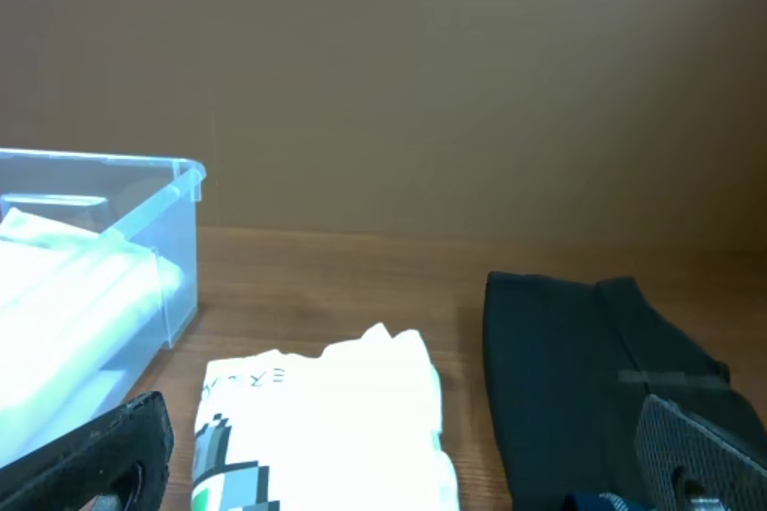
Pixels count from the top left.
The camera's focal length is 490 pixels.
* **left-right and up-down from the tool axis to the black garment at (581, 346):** right: 124 mm; down: 157 mm
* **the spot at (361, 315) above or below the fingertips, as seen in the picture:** above
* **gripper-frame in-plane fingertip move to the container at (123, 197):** left: 256 mm; down: 69 mm
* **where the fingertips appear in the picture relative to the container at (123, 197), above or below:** below
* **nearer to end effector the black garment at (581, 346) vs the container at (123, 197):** black garment
